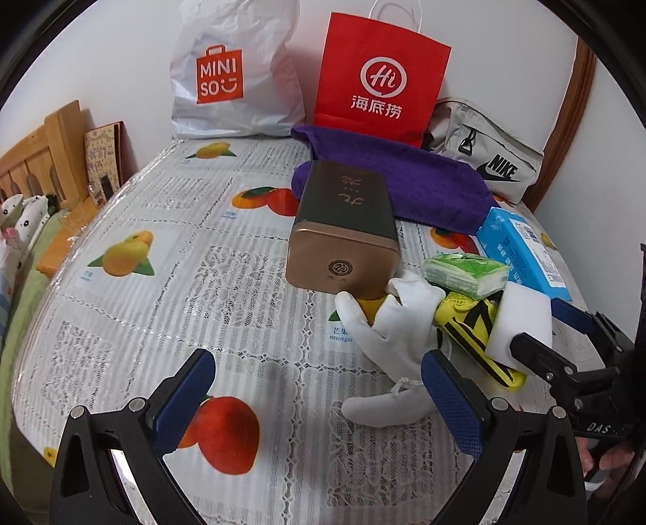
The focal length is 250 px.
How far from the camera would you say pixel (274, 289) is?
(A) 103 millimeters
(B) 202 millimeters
(B) 202 millimeters
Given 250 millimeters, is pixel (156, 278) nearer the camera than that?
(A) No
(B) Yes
(B) Yes
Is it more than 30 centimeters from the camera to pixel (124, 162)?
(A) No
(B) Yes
(B) Yes
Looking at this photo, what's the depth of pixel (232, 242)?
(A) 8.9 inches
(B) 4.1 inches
(A) 8.9 inches
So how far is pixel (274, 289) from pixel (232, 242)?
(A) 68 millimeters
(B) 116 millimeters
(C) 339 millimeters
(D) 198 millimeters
(A) 68 millimeters
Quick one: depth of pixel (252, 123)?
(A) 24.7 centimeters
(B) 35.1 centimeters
(B) 35.1 centimeters
